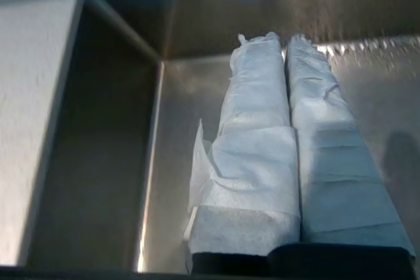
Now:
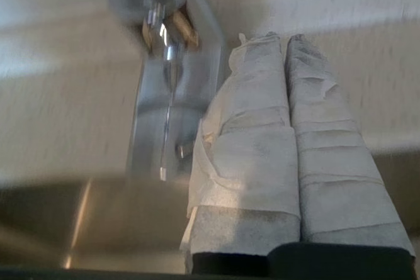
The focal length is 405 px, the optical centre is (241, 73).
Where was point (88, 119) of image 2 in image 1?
out of view
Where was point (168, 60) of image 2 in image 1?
out of view
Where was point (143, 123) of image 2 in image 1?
out of view
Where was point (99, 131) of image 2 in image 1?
out of view
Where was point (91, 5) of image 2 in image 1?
out of view
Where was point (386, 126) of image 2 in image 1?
out of view
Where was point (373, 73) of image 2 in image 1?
out of view
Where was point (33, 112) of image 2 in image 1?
out of view
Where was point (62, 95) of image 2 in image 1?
out of view
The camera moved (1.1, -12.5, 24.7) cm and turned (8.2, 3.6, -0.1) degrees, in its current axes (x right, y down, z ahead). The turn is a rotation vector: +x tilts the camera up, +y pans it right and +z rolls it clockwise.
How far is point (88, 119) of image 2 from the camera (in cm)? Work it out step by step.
Match in image 1: out of view, so can't triangulate
Depth by eye ≈ 28.8 cm
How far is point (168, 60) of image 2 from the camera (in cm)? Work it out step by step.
Match in image 1: out of view, so can't triangulate
Depth by eye ≈ 20.3 cm
